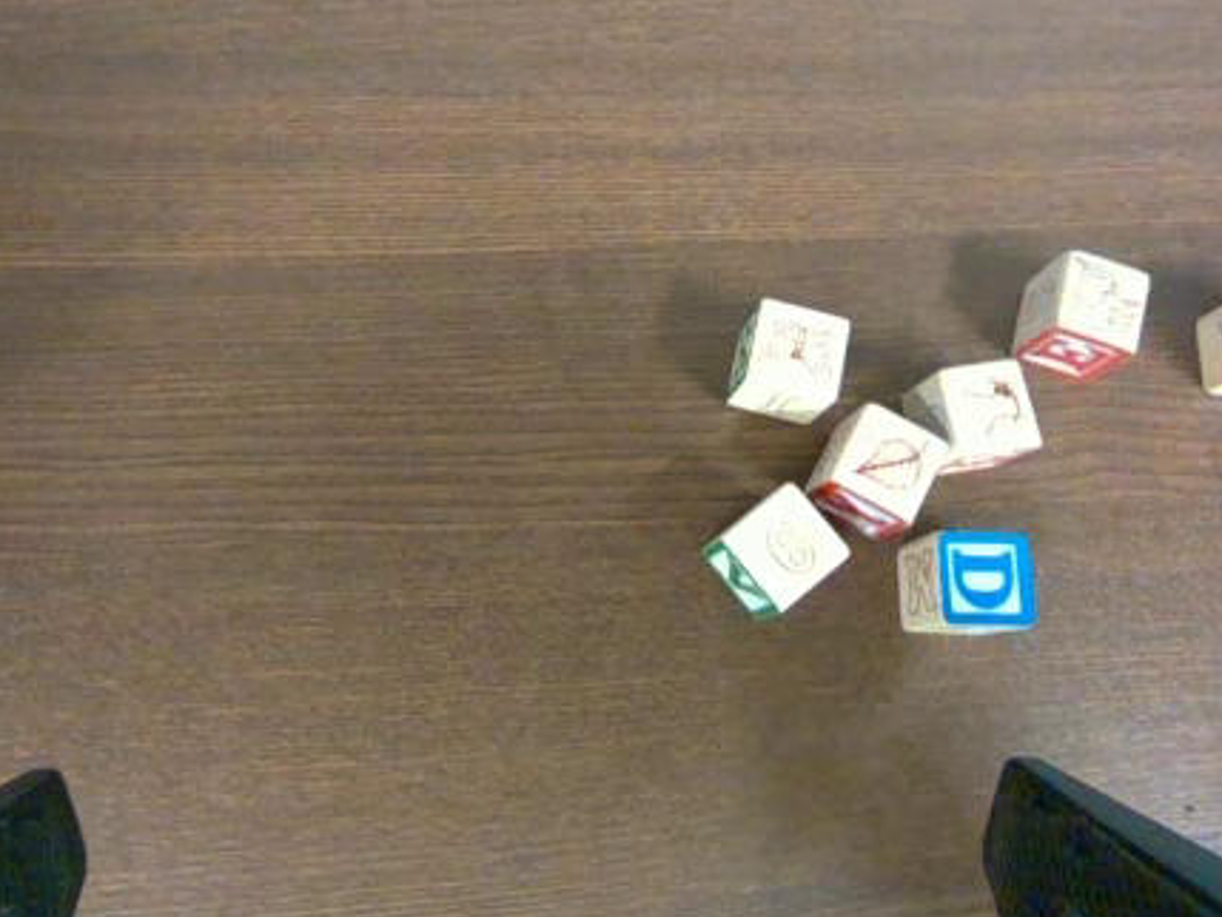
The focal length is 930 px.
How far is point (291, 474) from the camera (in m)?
0.32
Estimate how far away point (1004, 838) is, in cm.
9.3
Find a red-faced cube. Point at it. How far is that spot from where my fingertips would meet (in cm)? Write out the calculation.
Where the fingertips would meet: pixel (531, 817), depth ≈ 9.5 cm
Red-faced cube: pixel (1086, 291), depth ≈ 31.6 cm
Forward = object depth − fingertip depth = 31.6 − 9.5 = 22.1 cm
Right of the fingertips ≈ 18.9 cm
Down from the fingertips ≈ -10.2 cm
Straight-line distance = √(forward² + right² + down²) = √(22.1² + 18.9² + (-10.2)²) = 30.8 cm
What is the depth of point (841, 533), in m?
0.32
